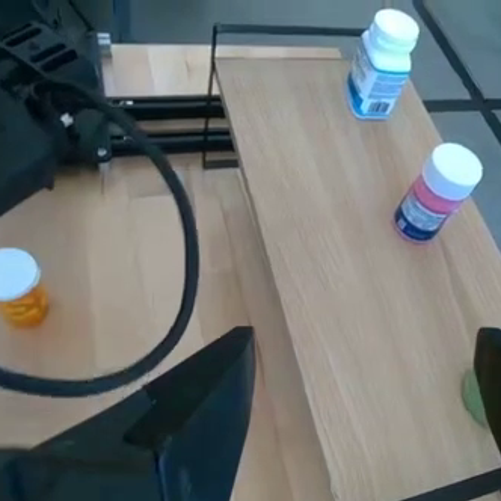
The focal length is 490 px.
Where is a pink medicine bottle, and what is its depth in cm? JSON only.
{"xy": [442, 187], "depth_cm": 34.5}
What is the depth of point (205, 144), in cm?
56.5
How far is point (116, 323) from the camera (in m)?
0.451
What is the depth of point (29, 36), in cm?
27.2
